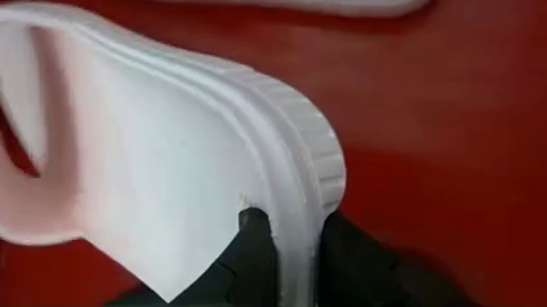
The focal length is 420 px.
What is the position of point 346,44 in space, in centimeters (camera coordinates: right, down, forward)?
(4.5, -6.7, 26.1)

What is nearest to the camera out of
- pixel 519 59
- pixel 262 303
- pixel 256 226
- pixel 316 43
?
pixel 262 303

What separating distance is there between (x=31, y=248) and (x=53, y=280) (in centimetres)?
3.0

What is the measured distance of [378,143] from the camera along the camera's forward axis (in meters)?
0.254

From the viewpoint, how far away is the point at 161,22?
294mm

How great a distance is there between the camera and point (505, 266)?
23.3 cm

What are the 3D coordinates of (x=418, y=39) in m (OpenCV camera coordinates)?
(0.085, -0.067, 0.249)

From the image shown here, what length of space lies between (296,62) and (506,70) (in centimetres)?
12.1

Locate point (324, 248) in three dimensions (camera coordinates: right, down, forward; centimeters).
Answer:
(1.1, 2.0, 8.9)

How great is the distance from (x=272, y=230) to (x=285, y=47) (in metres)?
0.199

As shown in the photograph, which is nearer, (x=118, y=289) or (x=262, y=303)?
(x=262, y=303)

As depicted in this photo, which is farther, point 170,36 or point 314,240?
point 170,36

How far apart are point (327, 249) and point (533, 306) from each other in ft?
0.662

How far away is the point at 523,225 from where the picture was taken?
23.1cm

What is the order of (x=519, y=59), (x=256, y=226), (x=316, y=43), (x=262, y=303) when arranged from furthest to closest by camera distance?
(x=316, y=43) > (x=519, y=59) > (x=256, y=226) > (x=262, y=303)

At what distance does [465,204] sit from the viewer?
0.240m

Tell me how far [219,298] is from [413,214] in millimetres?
208

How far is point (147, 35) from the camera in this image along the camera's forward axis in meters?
0.297

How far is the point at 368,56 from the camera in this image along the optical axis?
0.257m

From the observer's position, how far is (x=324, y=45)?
0.264 m

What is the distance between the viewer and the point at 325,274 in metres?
0.090

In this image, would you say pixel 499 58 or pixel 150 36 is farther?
pixel 150 36

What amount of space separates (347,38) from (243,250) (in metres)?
0.209
